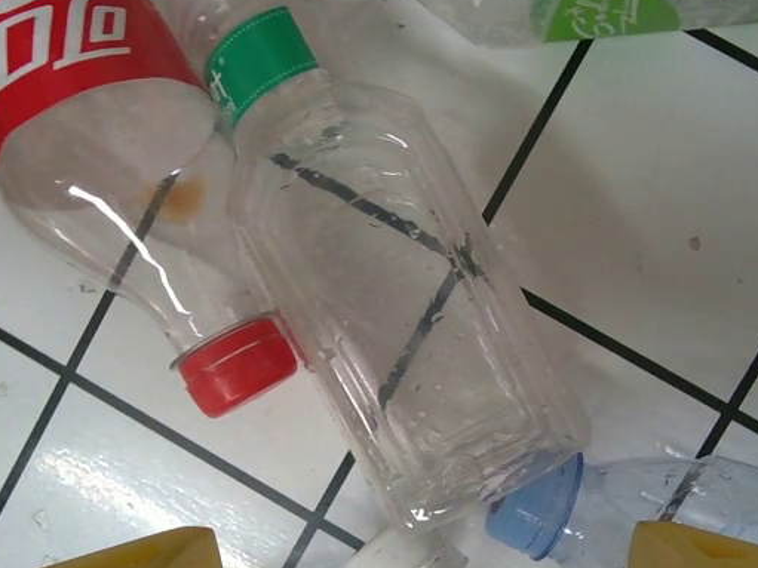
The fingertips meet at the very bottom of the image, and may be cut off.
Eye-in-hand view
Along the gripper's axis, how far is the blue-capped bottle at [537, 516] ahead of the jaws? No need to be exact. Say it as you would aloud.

five centimetres

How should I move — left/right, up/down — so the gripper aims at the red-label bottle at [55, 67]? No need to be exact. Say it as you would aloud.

left: nine centimetres / up: seven centimetres

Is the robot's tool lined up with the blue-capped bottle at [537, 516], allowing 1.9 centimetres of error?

no

